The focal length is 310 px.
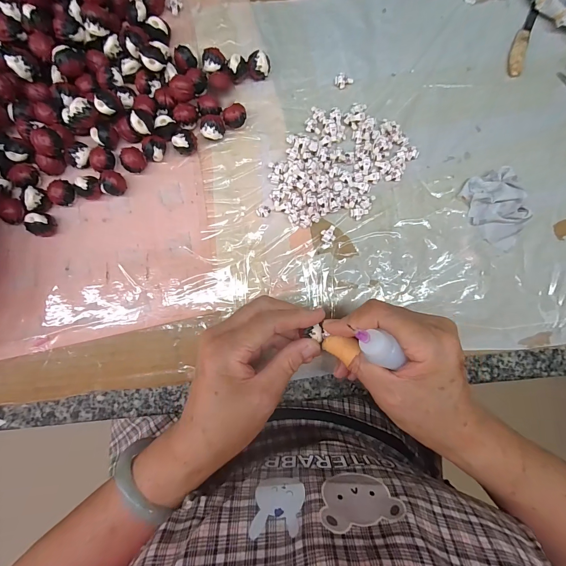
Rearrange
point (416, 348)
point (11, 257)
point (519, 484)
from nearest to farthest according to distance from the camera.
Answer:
point (416, 348) < point (519, 484) < point (11, 257)

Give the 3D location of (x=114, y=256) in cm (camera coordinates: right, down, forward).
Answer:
(-14.3, -2.3, 26.1)

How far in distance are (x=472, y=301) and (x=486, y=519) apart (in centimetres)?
16.4

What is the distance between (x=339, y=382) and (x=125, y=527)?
0.621ft

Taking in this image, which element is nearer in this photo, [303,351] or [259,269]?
[303,351]

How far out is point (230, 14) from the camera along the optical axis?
28.3 cm

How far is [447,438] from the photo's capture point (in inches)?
8.00

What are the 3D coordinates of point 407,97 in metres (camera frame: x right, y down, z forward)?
(0.118, -0.176, 0.291)

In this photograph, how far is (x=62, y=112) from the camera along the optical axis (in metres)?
0.249

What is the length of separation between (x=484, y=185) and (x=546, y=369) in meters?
0.185

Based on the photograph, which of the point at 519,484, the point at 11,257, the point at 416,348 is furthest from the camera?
the point at 11,257

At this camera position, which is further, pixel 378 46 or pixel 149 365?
pixel 378 46

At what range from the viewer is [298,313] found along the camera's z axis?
0.732 ft

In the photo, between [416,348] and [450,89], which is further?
[450,89]

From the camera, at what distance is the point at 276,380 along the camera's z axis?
21.3cm

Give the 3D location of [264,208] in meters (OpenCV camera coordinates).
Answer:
(-0.016, -0.065, 0.266)

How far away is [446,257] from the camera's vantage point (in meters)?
0.281

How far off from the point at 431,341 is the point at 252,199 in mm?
181

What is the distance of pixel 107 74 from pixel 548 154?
15.82 inches

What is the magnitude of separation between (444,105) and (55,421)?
17.64 inches

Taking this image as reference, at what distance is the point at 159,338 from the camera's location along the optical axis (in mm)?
260

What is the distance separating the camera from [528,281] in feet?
0.935

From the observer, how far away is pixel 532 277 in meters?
0.285
